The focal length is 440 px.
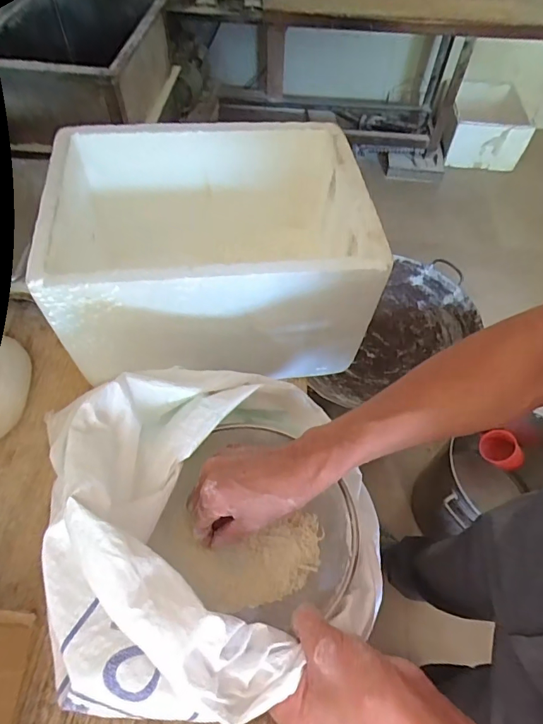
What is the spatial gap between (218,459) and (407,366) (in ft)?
3.308

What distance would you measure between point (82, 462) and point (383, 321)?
1.202m

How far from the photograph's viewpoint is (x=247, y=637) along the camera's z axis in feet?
1.039

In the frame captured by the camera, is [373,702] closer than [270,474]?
Yes

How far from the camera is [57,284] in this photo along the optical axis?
1.718ft

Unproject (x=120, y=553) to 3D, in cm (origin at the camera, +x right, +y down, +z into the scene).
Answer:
(-10.5, 13.3, 30.4)

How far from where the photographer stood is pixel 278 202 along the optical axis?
2.859ft

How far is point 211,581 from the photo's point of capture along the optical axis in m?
0.420

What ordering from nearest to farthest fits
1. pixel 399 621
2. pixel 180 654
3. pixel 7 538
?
pixel 180 654
pixel 7 538
pixel 399 621

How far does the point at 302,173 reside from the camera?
81.3 cm

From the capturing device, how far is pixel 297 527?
1.484ft

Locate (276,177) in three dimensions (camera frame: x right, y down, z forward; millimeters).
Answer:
(9, -345, 819)

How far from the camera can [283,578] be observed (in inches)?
16.65

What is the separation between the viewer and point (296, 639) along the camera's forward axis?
0.336m

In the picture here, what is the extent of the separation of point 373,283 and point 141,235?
0.498 meters

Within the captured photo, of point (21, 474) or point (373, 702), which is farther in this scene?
point (21, 474)

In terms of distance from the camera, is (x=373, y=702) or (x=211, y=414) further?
(x=211, y=414)

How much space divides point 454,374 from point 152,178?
66.7 centimetres

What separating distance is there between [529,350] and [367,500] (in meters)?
0.248

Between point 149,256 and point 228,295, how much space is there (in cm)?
38.3

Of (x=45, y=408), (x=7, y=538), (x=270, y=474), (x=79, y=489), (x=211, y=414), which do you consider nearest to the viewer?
(x=79, y=489)

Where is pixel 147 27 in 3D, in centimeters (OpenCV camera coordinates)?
(-54.7, -147.3, 192.3)

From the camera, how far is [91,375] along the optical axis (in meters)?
0.678
